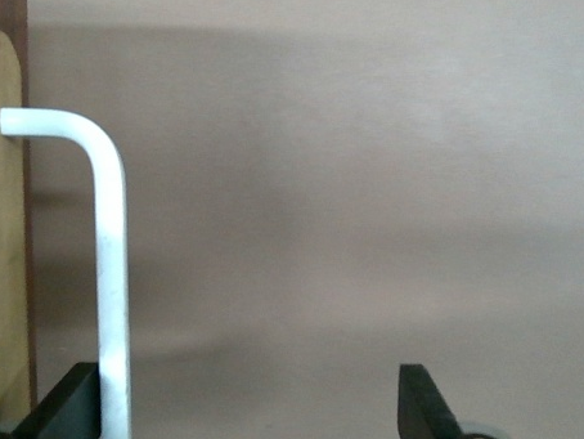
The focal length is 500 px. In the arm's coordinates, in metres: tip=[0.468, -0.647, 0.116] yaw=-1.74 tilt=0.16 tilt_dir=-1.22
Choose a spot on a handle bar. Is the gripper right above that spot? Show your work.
Handle bar: at (111, 305)
Where the gripper would land: (236, 314)
Gap right in the image ≈ -0.040 m
Gap up in the image ≈ 0.037 m
Image right, in the arm's axes = (cos(yaw), sin(yaw)) = (cos(-1.74), sin(-1.74)) = (-0.168, -0.986)
Image up, in the arm's axes = (-sin(yaw), cos(yaw)) = (0.986, -0.168)
Move = gap right × image right + gap up × image up = -0.040 × (-0.168, -0.986) + 0.037 × (0.986, -0.168) = (0.043, 0.033) m
Goal = tip + move = (0.468, -0.647) + (0.043, 0.033) = (0.511, -0.614) m
Distance to move = √(0.043² + 0.033²) = 0.054 m
Lined up (within 0.02 m)? 0.054 ≥ 0.02, so no
